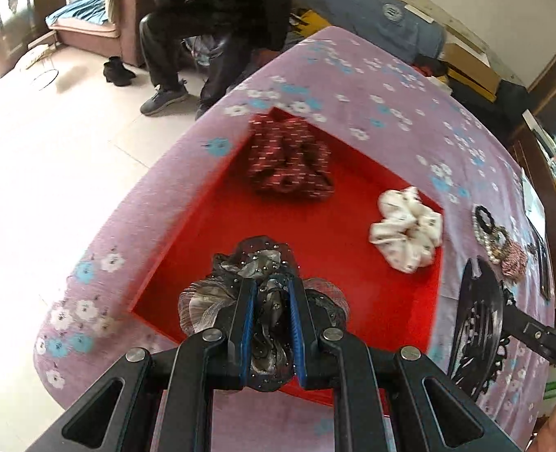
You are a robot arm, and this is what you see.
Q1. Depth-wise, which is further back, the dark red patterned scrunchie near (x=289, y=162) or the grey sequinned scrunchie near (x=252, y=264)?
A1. The dark red patterned scrunchie.

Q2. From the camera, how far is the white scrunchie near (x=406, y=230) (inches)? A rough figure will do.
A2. 9 inches.

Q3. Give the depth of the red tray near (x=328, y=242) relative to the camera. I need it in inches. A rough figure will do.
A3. 9 inches.

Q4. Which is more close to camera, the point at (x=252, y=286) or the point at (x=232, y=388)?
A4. The point at (x=232, y=388).

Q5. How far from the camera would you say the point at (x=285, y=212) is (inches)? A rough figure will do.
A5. 9 inches.

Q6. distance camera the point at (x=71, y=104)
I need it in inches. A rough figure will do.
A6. 43 inches.

